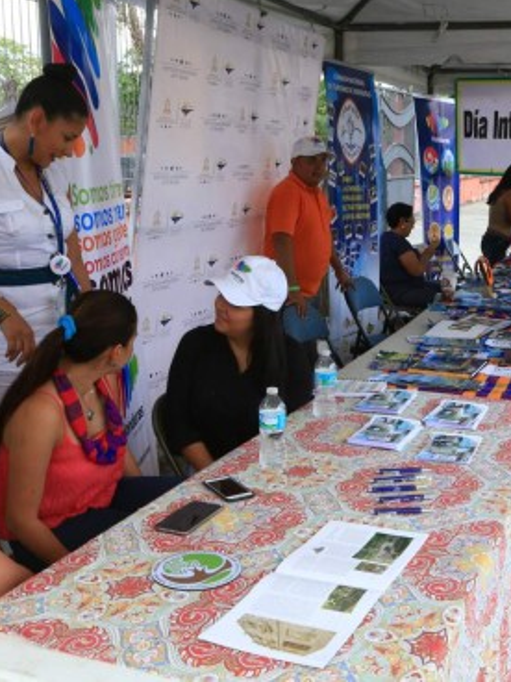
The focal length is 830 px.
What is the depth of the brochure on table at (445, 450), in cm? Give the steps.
Edge pixels: (416, 457), (482, 439)
Physical span ≈ 17.1 cm
Apparent span = √((482 - 416)² + (457 - 439)²) = 68 px
Distance = focal length · physical span / apparent span = 830 · 17.1 / 68 = 208.7 cm
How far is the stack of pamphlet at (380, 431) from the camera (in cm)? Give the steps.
Edge pixels: (347, 442), (422, 425)
Physical span ≈ 20.5 cm
Apparent span = √((422 - 347)² + (442 - 425)²) = 77 px
Distance = focal length · physical span / apparent span = 830 · 20.5 / 77 = 221.0 cm
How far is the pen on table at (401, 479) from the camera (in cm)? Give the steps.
Edge pixels: (373, 481), (431, 478)
Physical span ≈ 13.4 cm
Apparent span = √((431 - 373)² + (481 - 478)²) = 58 px
Distance = focal length · physical span / apparent span = 830 · 13.4 / 58 = 191.8 cm
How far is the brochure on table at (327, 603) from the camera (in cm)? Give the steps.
Edge pixels: (200, 638), (426, 535)
Physical span ≈ 41.9 cm
Apparent span = √((426 - 200)² + (638 - 535)²) = 248 px
Distance = focal length · physical span / apparent span = 830 · 41.9 / 248 = 140.2 cm
